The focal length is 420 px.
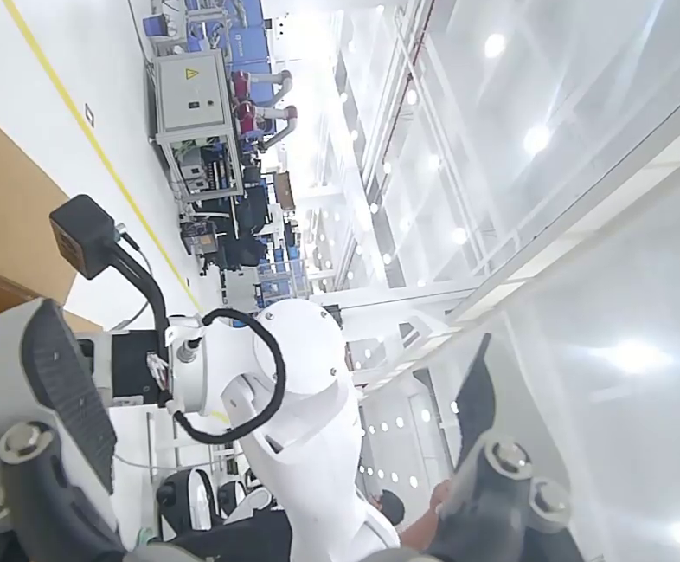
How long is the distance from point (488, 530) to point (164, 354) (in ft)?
0.83

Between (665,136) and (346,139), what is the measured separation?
16.355 ft

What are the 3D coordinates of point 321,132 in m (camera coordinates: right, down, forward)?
(-0.314, -2.416, 6.941)

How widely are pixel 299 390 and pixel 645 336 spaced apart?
353.6 cm

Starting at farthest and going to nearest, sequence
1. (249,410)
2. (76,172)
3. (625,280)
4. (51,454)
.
(625,280), (76,172), (249,410), (51,454)

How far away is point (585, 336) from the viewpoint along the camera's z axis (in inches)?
142.72

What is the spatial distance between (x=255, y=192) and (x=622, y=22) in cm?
386.0

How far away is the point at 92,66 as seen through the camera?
2.68m

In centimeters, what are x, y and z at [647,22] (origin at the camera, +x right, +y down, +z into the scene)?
(186.7, -156.0, 270.3)

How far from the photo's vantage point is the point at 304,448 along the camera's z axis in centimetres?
30.3

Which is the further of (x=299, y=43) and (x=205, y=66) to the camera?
(x=299, y=43)

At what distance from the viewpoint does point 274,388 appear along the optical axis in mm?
288

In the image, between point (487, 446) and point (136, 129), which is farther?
point (136, 129)

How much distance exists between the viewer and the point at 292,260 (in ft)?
21.43

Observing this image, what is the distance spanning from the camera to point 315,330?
0.32m

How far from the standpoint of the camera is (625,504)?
3282 millimetres

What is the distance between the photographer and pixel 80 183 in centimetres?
232.5

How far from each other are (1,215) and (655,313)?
3622 millimetres

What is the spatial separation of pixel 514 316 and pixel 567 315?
75.5 centimetres

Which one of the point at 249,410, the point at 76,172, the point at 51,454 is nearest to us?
the point at 51,454

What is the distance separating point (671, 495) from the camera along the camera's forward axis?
9.487ft

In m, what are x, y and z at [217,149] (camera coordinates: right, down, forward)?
(-1.377, -1.483, 4.638)

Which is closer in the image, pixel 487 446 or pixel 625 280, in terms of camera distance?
pixel 487 446
